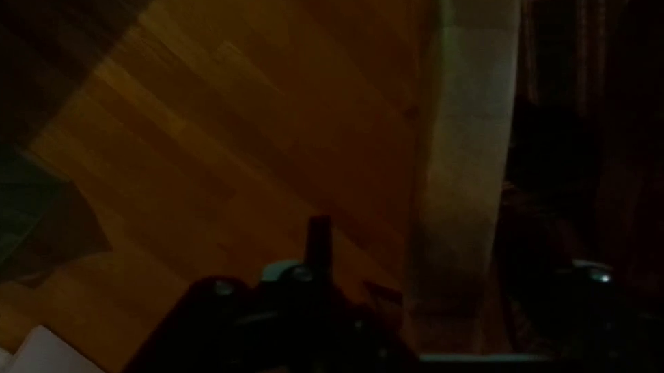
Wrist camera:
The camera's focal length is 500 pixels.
> Quick one: depth of pixel (57, 35)?
966 millimeters
> I'd like the distance from the camera to pixel (209, 174).
1130 millimeters
> Give me the depth of pixel (364, 290).
1319 millimeters
> From the camera, how far is pixel (233, 123)?
1073 millimeters
> Checking: how far is pixel (387, 172) from pixel (209, 174)?
405 millimeters
> Let me know the depth of pixel (3, 127).
1045 millimeters
